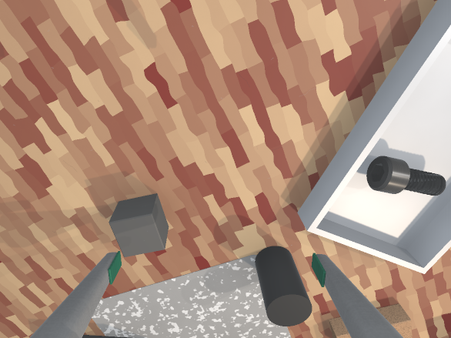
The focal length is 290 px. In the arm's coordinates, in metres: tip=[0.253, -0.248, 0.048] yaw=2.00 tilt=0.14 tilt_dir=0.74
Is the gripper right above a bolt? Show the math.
Bolt: at (402, 178)
Going straight down, the gripper lands at: (209, 162)
Gap right in the picture ≈ 0.158 m
Gap up in the picture ≈ -0.003 m
Picture right, in the arm's axes = (cos(yaw), sin(yaw)) = (cos(2.00), sin(2.00)) = (-0.416, 0.909)
Picture up, in the arm's axes = (-sin(yaw), cos(yaw)) = (-0.909, -0.416)
Move = gap right × picture right + gap up × picture up = 0.158 × (-0.416, 0.909) + (-0.003) × (-0.909, -0.416) = (-0.063, 0.145) m
Target = tip + move = (0.253, -0.248) + (-0.063, 0.145) = (0.190, -0.103) m
Distance to move = √((-0.063)² + 0.145²) = 0.158 m
Lined up (within 0.02 m)? 0.158 ≥ 0.02, so no
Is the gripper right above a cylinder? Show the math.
Cylinder: at (282, 287)
Going straight down, the gripper lands at: (209, 162)
Gap right in the picture ≈ 0.062 m
Gap up in the picture ≈ -0.099 m
Picture right, in the arm's axes = (cos(yaw), sin(yaw)) = (cos(2.00), sin(2.00)) = (-0.416, 0.909)
Picture up, in the arm's axes = (-sin(yaw), cos(yaw)) = (-0.909, -0.416)
Move = gap right × picture right + gap up × picture up = 0.062 × (-0.416, 0.909) + (-0.099) × (-0.909, -0.416) = (0.064, 0.098) m
Target = tip + move = (0.253, -0.248) + (0.064, 0.098) = (0.317, -0.150) m
Distance to move = √(0.064² + 0.098²) = 0.117 m
Lined up (within 0.02 m)? 0.117 ≥ 0.02, so no
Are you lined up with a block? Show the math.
Block: at (139, 225)
Going straight down, the gripper lands at: (209, 162)
Gap right in the picture ≈ -0.062 m
Gap up in the picture ≈ -0.043 m
Picture right, in the arm's axes = (cos(yaw), sin(yaw)) = (cos(2.00), sin(2.00)) = (-0.416, 0.909)
Picture up, in the arm's axes = (-sin(yaw), cos(yaw)) = (-0.909, -0.416)
Move = gap right × picture right + gap up × picture up = -0.062 × (-0.416, 0.909) + (-0.043) × (-0.909, -0.416) = (0.065, -0.038) m
Target = tip + move = (0.253, -0.248) + (0.065, -0.038) = (0.318, -0.286) m
Distance to move = √(0.065² + (-0.038)²) = 0.075 m
Lined up (within 0.02 m)? 0.075 ≥ 0.02, so no
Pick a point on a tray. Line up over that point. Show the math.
Tray: at (409, 138)
Going straight down, the gripper lands at: (209, 162)
Gap right in the picture ≈ 0.177 m
Gap up in the picture ≈ 0.020 m
Picture right, in the arm's axes = (cos(yaw), sin(yaw)) = (cos(2.00), sin(2.00)) = (-0.416, 0.909)
Picture up, in the arm's axes = (-sin(yaw), cos(yaw)) = (-0.909, -0.416)
Move = gap right × picture right + gap up × picture up = 0.177 × (-0.416, 0.909) + 0.020 × (-0.909, -0.416) = (-0.092, 0.153) m
Target = tip + move = (0.253, -0.248) + (-0.092, 0.153) = (0.161, -0.095) m
Distance to move = √((-0.092)² + 0.153²) = 0.179 m
Lined up before the move (within 0.02 m)? 0.179 ≥ 0.02, so no
